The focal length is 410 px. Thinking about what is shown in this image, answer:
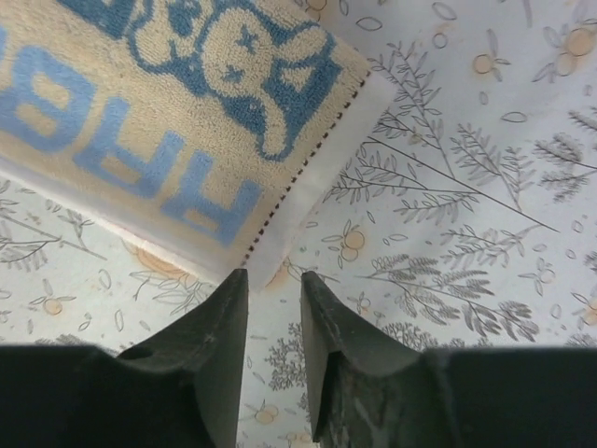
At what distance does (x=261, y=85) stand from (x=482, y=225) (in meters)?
0.129

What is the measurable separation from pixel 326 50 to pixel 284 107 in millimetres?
28

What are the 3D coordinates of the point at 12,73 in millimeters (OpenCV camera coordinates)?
(-117, -62, 159)

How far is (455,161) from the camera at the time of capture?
196mm

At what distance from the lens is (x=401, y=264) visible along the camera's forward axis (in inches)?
8.31

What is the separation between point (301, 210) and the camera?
0.607ft

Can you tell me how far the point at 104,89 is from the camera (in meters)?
0.163

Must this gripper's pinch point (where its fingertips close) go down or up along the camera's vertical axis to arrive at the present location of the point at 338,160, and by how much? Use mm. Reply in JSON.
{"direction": "up", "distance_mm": 47}

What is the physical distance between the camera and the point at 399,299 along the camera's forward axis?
21.8cm

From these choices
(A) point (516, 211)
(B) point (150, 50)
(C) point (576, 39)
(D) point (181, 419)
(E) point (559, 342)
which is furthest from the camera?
(E) point (559, 342)

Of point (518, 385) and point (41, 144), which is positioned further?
point (41, 144)

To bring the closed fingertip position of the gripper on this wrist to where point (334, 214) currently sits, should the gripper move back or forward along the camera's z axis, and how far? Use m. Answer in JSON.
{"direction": "forward", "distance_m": 0.051}

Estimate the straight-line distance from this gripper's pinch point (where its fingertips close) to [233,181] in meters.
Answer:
0.052

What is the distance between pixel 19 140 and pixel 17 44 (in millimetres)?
39

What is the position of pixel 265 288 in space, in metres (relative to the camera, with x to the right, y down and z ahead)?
(-0.017, 0.034, 0.210)

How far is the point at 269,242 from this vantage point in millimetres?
189

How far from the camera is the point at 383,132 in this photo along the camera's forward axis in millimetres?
189

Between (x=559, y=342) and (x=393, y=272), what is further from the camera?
(x=559, y=342)

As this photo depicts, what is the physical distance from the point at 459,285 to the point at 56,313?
0.213m

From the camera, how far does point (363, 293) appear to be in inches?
8.46

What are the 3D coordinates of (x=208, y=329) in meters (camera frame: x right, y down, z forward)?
(-0.020, 0.023, 0.087)

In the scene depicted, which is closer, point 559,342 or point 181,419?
point 181,419

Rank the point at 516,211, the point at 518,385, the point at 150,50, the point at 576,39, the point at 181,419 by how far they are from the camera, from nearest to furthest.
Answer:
the point at 518,385
the point at 181,419
the point at 150,50
the point at 576,39
the point at 516,211

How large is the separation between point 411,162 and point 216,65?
0.323ft

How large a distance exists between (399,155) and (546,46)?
0.077 metres

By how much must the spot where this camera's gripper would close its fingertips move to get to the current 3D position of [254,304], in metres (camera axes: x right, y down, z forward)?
(-0.014, 0.023, 0.063)

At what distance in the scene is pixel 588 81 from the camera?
0.189m
